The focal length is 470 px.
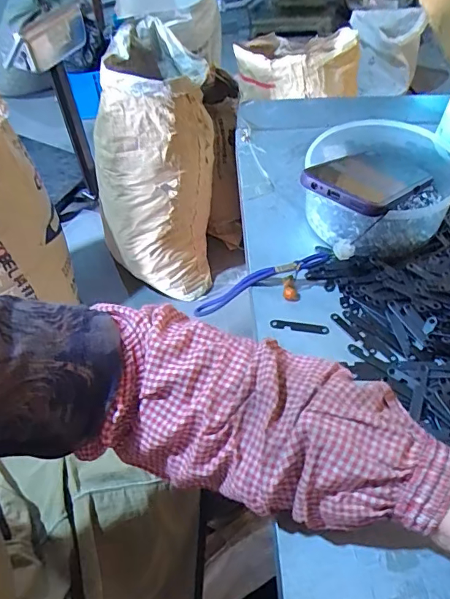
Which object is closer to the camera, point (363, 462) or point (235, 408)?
point (363, 462)

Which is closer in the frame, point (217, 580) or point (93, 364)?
point (93, 364)

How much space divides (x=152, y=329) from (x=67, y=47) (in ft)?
3.825

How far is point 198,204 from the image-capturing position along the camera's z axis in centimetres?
133.6

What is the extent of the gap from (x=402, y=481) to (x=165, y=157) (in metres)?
1.048

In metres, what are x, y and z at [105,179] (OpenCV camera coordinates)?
(-0.309, -0.309, 1.215)

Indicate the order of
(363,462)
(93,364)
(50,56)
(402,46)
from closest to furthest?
1. (363,462)
2. (93,364)
3. (50,56)
4. (402,46)

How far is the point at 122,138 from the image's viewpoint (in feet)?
3.661

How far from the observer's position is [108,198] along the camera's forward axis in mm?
1242

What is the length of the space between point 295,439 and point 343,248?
216mm

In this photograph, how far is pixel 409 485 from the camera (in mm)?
265

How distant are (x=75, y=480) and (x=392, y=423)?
1.161 ft

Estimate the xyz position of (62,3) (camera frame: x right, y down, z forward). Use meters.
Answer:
(-0.555, -1.015, 1.611)

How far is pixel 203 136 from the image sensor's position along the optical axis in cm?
122.9

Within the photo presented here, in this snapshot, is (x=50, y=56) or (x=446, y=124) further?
(x=50, y=56)

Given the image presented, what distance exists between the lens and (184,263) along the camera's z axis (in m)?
1.424

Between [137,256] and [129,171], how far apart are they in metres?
0.270

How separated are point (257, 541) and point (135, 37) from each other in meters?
1.192

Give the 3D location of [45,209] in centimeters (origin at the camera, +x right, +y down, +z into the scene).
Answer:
(-45.4, -22.8, 118.7)

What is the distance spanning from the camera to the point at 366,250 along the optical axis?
18.49 inches

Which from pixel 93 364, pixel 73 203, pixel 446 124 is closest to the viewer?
pixel 93 364

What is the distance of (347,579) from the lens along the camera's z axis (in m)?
0.307

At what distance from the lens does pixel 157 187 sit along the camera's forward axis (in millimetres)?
1227
